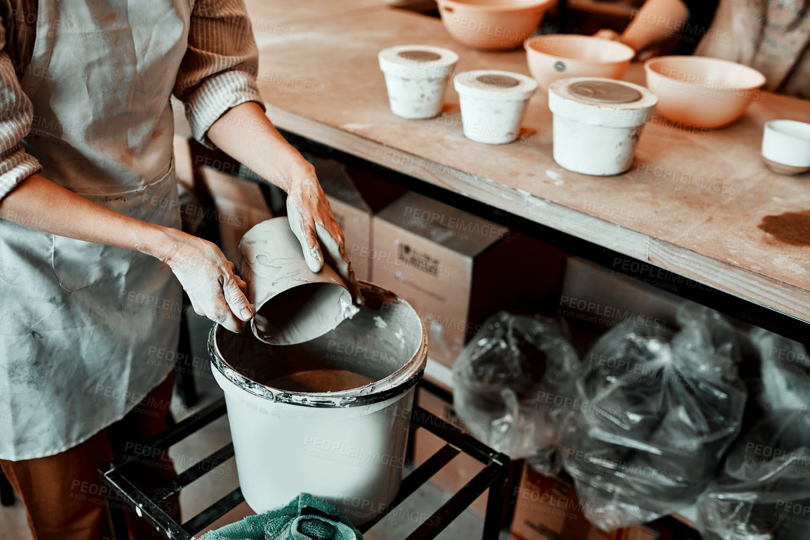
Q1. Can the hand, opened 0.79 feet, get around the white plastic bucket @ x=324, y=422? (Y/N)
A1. N

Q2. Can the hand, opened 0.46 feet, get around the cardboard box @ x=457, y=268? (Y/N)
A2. N

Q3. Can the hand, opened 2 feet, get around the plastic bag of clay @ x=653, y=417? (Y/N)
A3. Y

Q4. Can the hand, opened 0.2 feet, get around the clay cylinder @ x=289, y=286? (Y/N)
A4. N

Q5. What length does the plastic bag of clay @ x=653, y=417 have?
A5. 1.4 feet

